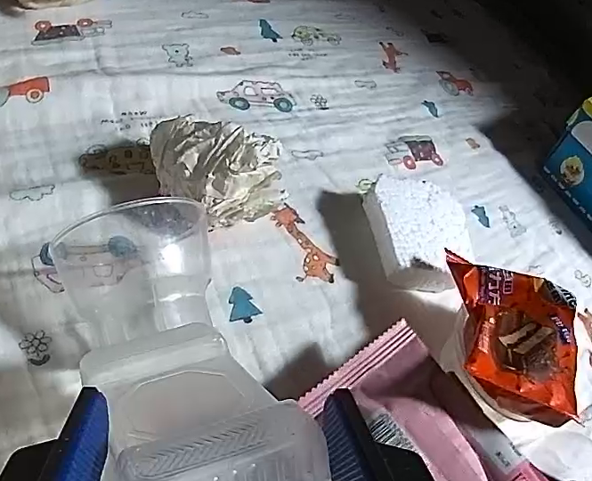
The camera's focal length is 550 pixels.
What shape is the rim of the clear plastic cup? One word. Round
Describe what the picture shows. A gripper's view of a cloth printed with cars and animals, holding a clear cup, a translucent plastic container, crumpled paper, a white foam block, and pink and red packets.
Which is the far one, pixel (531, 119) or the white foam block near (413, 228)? Pixel (531, 119).
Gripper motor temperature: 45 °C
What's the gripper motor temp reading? The gripper motor is at 45 °C.
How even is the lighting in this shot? It's uneven, with a bright middle, strong shadows and a dark top right corner.
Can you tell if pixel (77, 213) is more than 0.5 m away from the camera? No.
